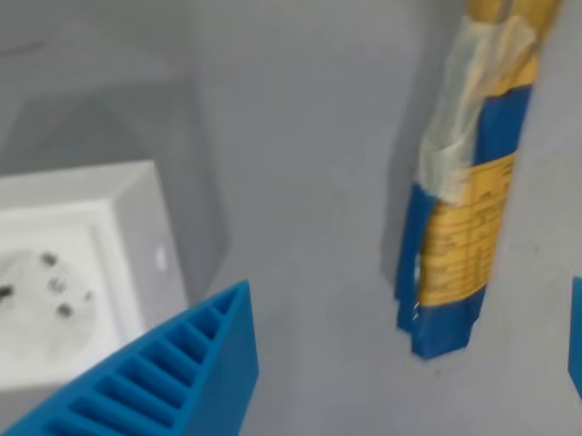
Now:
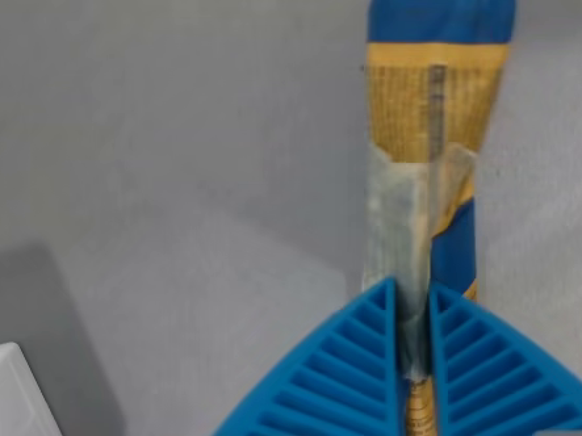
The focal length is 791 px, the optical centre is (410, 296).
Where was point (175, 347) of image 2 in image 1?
[274, 187]
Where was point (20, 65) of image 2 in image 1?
out of view
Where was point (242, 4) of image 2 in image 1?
out of view
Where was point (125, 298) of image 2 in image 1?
[240, 141]
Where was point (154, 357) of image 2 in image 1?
[255, 194]
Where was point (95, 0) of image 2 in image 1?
out of view
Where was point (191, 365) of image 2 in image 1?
[284, 205]
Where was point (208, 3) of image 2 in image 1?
out of view
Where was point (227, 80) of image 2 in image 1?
out of view
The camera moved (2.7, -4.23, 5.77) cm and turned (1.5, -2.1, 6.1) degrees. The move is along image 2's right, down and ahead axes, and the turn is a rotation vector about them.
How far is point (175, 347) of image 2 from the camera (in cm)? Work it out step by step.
Same point in image 1: (274, 187)
Lens distortion: small
Corrected for the turn = (274, 187) rotated by (-1.5, 2.1, -6.1) degrees = (294, 222)
Parallax in y = 222 - 347 = -125 px
Pixels from centre = 222 - 296 = -74 px
Depth = (focal length * move down - pixels from centre * move ahead) / parallax = (791 * (-4.23) - (-74) * 5.77) / (-125) = (-3345.93 - (-426.98)) / (-125) = -2918.95 / (-125) = 23.4 cm
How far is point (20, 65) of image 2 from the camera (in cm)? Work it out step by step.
Same point in image 1: out of view, so can't triangulate
Depth ≈ 20.4 cm
